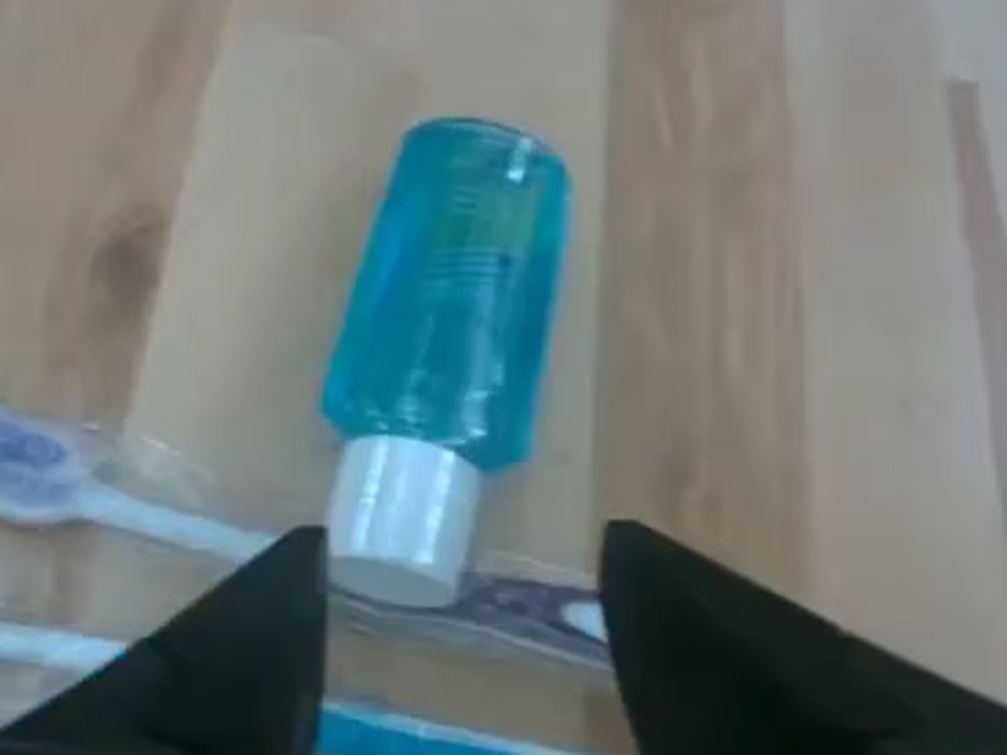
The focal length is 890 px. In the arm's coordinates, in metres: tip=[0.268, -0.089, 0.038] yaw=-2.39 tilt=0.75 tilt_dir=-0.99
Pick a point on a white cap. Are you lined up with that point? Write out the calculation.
White cap: at (403, 499)
Going straight down, the gripper lands at: (431, 590)
Error right in the picture ≈ -0.005 m
Error up in the picture ≈ 0.013 m
Picture right, in the arm's axes = (cos(yaw), sin(yaw)) = (cos(-2.39), sin(-2.39)) = (-0.731, -0.683)
Picture up, in the arm's axes = (-sin(yaw), cos(yaw)) = (0.683, -0.731)
Move = error right * picture right + error up * picture up = -0.005 * (-0.731, -0.683) + 0.013 * (0.683, -0.731) = (0.013, -0.006) m
Target = tip + move = (0.268, -0.089) + (0.013, -0.006) = (0.281, -0.095) m
Distance to move = sqrt(0.013^2 + (-0.006)^2) = 0.014 m
Lined up (within 0.02 m)? 0.014 < 0.02, so yes
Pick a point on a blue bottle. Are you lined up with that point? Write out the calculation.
Blue bottle: at (439, 354)
Going straight down, the gripper lands at: (431, 590)
Error right in the picture ≈ 0.001 m
Error up in the picture ≈ 0.038 m
Picture right, in the arm's axes = (cos(yaw), sin(yaw)) = (cos(-2.39), sin(-2.39)) = (-0.731, -0.683)
Picture up, in the arm's axes = (-sin(yaw), cos(yaw)) = (0.683, -0.731)
Move = error right * picture right + error up * picture up = 0.001 * (-0.731, -0.683) + 0.038 * (0.683, -0.731) = (0.025, -0.028) m
Target = tip + move = (0.268, -0.089) + (0.025, -0.028) = (0.293, -0.117) m
Distance to move = sqrt(0.025^2 + (-0.028)^2) = 0.038 m
Lined up (within 0.02 m)? 0.038 >= 0.02, so no
